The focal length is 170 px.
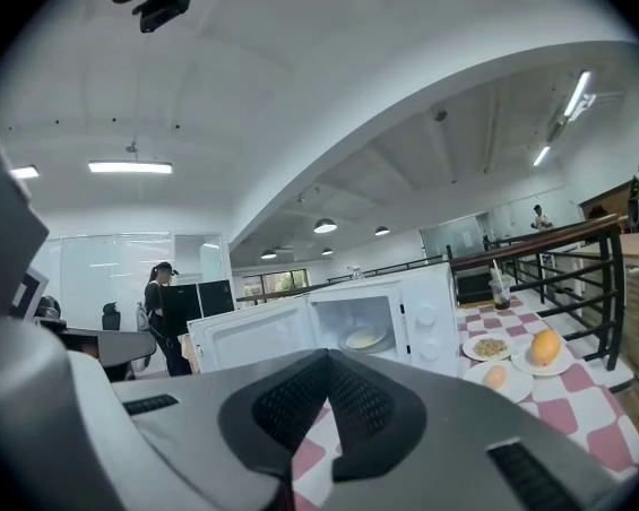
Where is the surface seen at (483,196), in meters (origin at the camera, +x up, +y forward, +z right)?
(1.479, 2.979, 3.913)

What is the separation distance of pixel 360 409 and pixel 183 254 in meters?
3.72

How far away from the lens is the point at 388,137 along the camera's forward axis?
2283 millimetres

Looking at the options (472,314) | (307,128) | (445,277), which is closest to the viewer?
(445,277)

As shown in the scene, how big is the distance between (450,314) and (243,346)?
47.0 cm

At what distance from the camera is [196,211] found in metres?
2.90

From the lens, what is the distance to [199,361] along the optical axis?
300 millimetres

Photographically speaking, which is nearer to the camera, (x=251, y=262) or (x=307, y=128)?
(x=307, y=128)

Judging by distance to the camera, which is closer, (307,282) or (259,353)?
(259,353)

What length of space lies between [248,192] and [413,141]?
2893 mm

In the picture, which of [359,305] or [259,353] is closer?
[259,353]

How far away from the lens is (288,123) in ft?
5.90

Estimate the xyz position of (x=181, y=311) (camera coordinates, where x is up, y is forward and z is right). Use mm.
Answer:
(-519, 1340, -1320)

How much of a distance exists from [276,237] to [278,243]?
17.3cm

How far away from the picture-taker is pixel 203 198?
9.859 ft

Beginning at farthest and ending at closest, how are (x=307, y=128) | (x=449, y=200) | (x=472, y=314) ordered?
1. (x=449, y=200)
2. (x=307, y=128)
3. (x=472, y=314)

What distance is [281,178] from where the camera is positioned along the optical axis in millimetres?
1941

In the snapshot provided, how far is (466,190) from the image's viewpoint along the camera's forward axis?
323.7 centimetres

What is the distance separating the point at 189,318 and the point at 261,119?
2.72m

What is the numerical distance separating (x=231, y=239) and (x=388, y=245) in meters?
3.79

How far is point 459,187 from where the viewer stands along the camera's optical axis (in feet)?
10.95

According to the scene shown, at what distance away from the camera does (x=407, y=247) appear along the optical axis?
13.420 feet

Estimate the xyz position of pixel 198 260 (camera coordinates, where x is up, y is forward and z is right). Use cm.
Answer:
(-8.4, 294.4, -234.3)
